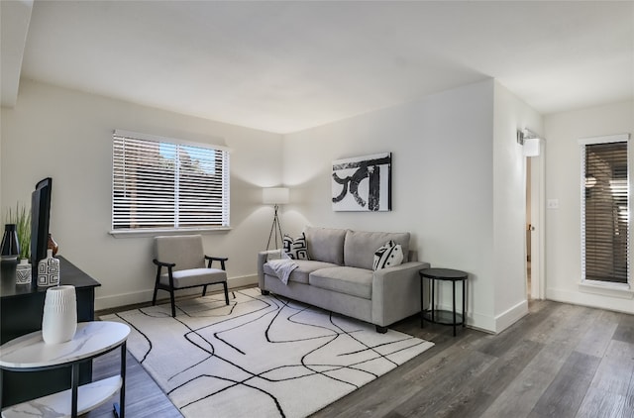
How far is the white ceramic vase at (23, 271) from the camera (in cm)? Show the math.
Endpoints: (23, 258), (23, 284)
Actual size ≈ 14.1 cm
Apparent size = 284 − 258 = 26 px
Focal length ≈ 330 px
Depth = focal length × actual size ÷ apparent size = 330 × 14.1 ÷ 26 = 179.0 cm
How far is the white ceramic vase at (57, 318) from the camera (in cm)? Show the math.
Endpoints: (58, 285), (58, 344)
Actual size ≈ 26.5 cm
Apparent size = 344 − 285 = 59 px
Depth = focal length × actual size ÷ apparent size = 330 × 26.5 ÷ 59 = 148.2 cm
